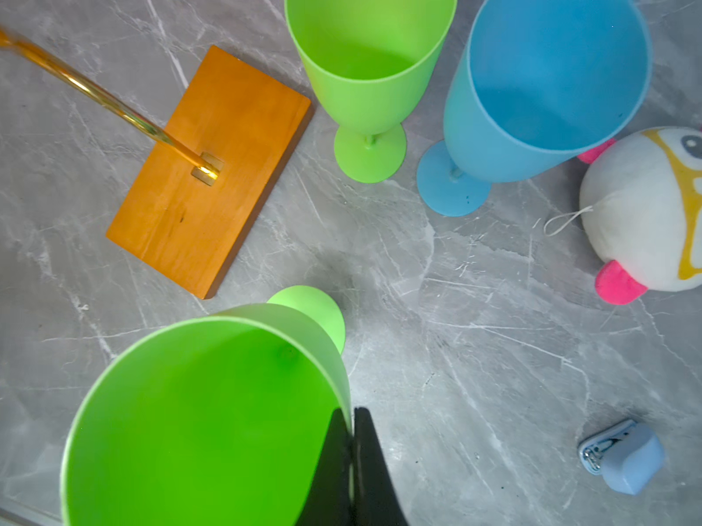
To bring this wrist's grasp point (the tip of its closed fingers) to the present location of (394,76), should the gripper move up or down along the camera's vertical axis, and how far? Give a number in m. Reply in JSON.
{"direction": "up", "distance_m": 0.130}

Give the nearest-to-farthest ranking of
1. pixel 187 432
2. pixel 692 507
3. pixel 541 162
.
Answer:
pixel 187 432
pixel 541 162
pixel 692 507

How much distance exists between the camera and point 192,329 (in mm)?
103

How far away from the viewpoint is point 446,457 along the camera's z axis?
28.9cm

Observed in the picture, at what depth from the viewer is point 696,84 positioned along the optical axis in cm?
28.8

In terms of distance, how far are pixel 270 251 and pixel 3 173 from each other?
1.035 ft

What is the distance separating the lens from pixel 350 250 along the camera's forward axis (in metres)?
0.30

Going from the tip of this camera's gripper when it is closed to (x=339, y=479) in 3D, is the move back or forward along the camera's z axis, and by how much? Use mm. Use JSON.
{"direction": "back", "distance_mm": 29}

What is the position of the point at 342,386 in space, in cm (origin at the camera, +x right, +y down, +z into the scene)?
(-0.3, 3.6, 9.2)

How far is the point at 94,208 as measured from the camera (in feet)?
1.04

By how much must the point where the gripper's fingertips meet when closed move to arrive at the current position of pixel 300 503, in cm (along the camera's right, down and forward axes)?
(-1.8, 3.7, 1.8)

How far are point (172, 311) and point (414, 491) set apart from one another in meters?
0.29

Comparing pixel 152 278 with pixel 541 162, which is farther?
pixel 152 278

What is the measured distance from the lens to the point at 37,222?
0.32m

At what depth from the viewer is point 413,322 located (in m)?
0.29

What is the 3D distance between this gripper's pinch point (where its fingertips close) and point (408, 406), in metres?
0.22

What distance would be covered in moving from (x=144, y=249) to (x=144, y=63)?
19.8 centimetres

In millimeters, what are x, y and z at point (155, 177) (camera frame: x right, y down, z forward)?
(-196, -80, 294)

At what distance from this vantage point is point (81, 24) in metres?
0.33

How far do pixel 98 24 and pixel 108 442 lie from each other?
438mm

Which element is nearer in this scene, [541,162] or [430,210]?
[541,162]

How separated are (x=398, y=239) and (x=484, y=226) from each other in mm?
87

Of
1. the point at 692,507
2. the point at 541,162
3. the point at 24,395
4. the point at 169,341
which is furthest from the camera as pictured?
the point at 24,395

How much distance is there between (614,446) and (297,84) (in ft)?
1.44

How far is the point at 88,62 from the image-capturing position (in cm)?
32.5

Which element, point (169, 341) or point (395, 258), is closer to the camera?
point (169, 341)

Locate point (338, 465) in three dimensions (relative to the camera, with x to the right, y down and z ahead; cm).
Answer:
(-0.3, 4.5, 7.1)
